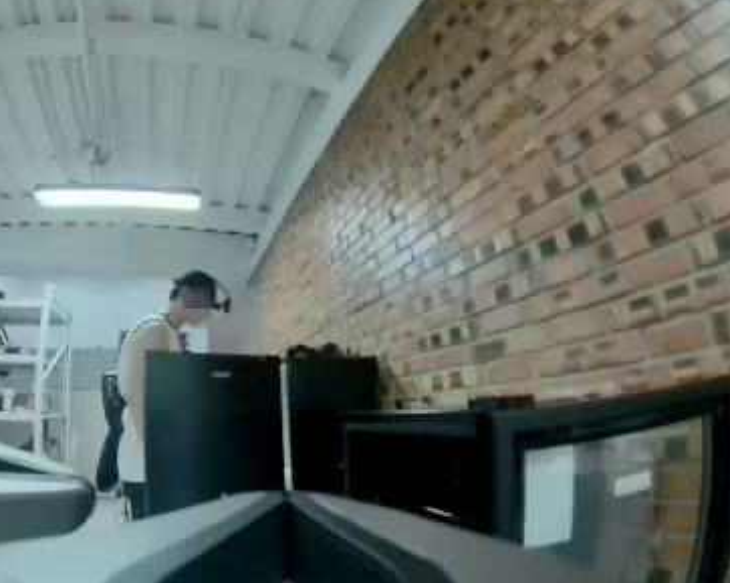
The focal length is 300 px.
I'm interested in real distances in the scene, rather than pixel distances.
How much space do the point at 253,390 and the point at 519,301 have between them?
0.71m

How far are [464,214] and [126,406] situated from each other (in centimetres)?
132.2

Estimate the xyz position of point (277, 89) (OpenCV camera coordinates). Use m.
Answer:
(-0.447, -1.203, 1.630)

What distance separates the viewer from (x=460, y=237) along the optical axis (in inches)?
32.86

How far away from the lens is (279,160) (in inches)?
84.55

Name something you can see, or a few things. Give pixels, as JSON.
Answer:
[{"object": "glass door", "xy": [626, 493]}]

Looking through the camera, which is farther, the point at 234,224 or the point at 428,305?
the point at 234,224

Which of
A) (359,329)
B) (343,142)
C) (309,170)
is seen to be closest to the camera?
(359,329)

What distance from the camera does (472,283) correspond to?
78.5 cm

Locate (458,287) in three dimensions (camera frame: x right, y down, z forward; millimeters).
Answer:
(247, -14, 824)

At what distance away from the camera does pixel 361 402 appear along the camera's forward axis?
37.82 inches

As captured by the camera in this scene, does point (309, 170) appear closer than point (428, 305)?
No

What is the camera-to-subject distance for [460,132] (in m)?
0.85

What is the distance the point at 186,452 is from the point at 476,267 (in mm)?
886

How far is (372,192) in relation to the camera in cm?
120.6

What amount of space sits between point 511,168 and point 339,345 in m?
0.92

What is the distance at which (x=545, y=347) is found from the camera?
60.4cm

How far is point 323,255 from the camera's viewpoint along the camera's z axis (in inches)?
60.16
